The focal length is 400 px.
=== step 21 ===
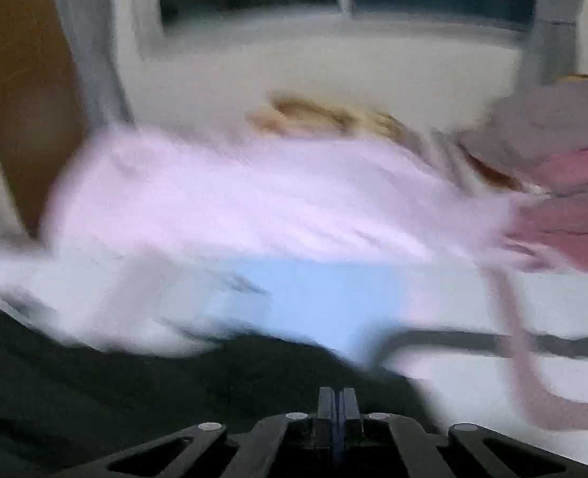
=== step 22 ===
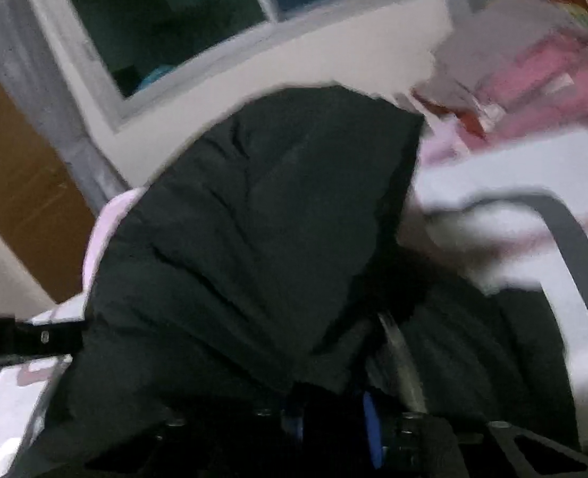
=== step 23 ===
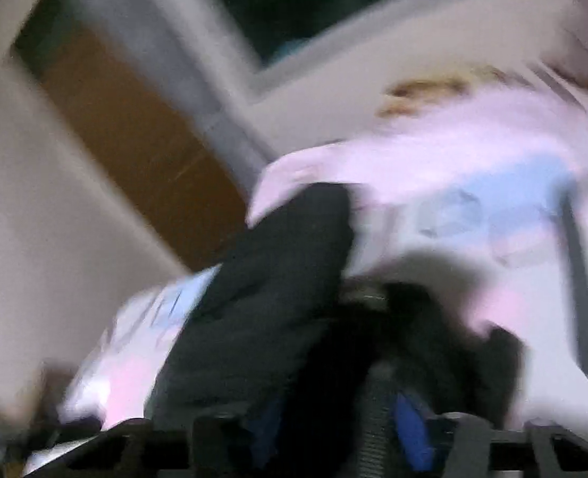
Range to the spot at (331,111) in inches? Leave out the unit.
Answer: 68.9
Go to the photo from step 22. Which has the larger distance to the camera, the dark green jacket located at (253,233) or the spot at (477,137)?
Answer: spot at (477,137)
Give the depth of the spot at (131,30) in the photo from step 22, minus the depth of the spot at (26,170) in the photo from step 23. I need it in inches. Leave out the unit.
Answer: -20.1
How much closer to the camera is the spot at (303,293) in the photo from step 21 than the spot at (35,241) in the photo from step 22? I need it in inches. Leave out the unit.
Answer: 64.9
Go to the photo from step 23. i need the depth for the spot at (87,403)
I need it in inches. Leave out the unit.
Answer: 25.2
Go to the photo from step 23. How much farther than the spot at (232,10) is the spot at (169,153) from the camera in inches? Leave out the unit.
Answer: 16.6
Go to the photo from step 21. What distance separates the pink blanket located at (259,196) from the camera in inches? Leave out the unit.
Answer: 21.0
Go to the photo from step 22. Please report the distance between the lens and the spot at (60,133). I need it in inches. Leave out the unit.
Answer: 61.3
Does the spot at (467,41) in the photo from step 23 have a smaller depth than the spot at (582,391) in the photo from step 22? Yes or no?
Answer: no
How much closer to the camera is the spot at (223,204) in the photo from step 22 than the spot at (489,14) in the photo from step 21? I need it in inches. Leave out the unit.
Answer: 41.1
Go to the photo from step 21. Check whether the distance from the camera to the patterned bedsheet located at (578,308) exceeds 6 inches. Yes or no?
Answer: yes
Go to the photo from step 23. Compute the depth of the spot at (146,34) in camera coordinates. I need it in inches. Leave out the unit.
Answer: 61.6
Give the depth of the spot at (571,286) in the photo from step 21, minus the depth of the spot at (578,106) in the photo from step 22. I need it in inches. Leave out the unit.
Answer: -20.3
